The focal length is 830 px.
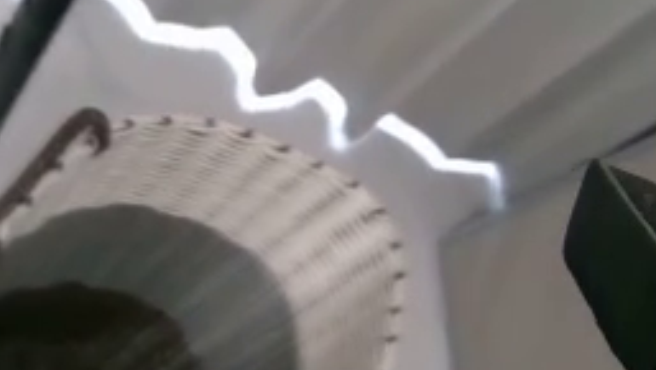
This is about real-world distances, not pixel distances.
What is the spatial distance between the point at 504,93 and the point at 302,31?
35.9cm

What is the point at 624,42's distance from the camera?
1334 millimetres

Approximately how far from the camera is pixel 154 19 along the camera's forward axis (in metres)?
1.298

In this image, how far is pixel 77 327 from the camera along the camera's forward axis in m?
0.908

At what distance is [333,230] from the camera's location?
789 millimetres

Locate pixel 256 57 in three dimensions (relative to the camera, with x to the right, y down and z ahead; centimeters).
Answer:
(-12.4, -21.2, 137.1)

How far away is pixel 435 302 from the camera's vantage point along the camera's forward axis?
143.5 cm

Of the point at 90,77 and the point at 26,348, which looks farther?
the point at 90,77

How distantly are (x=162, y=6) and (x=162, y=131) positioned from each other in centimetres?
69.4

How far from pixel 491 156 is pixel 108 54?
29.00 inches

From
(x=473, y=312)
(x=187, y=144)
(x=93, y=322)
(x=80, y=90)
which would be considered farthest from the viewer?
(x=473, y=312)

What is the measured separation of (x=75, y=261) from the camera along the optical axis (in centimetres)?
80.7

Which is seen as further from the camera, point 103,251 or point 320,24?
point 320,24

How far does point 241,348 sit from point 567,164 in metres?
0.903

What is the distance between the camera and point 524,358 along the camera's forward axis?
1.301 m

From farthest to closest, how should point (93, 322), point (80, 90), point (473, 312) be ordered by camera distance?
1. point (473, 312)
2. point (80, 90)
3. point (93, 322)

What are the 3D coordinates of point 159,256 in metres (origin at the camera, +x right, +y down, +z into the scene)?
(-0.175, 0.073, 0.829)

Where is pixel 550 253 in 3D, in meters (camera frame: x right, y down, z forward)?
(0.337, 0.108, 1.351)

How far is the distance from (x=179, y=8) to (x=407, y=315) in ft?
2.016

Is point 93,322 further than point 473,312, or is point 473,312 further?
point 473,312

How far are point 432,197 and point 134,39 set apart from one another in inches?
24.07

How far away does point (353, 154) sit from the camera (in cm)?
147.1

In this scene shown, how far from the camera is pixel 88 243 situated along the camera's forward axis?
0.784 m
